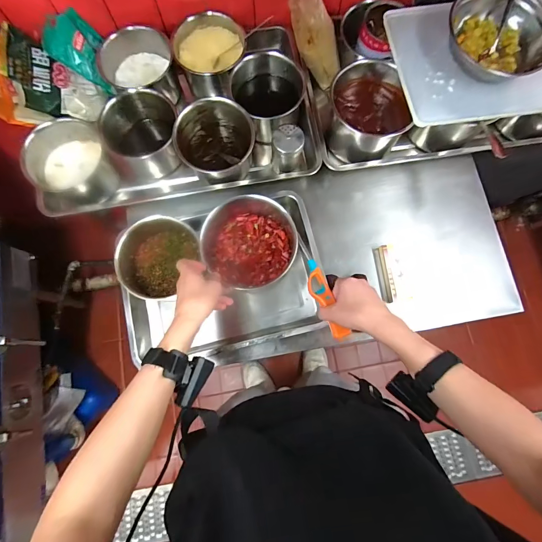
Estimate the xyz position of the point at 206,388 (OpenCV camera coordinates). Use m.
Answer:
(-0.263, 0.479, 1.347)

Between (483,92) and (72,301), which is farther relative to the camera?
(72,301)

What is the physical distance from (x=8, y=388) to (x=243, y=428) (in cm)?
77.9

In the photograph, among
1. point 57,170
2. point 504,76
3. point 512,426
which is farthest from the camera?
point 57,170

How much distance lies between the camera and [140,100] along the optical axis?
0.661m

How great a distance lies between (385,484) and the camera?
0.366 m

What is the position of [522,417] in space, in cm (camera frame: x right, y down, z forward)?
(27.8, 16.2, 36.5)

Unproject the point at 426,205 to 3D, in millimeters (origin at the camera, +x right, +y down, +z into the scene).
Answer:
(369, -154, 782)

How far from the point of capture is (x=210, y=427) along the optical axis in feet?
1.425

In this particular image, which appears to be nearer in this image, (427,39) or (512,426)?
(512,426)

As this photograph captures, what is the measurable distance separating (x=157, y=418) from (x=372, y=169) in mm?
712

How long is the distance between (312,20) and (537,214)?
1313 millimetres

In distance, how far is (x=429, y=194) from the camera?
0.774m

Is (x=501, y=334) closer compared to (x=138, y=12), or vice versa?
(x=138, y=12)

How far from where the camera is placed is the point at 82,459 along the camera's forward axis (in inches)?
12.93

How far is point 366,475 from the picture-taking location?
0.373 metres

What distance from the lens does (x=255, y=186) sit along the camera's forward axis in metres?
0.793

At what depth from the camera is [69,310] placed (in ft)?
4.034

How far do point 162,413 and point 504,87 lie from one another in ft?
2.664

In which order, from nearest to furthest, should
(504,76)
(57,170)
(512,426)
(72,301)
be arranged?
(512,426) → (504,76) → (57,170) → (72,301)

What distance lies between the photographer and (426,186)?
2.534 ft

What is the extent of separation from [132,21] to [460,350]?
1521 millimetres

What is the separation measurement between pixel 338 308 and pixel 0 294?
0.915 m
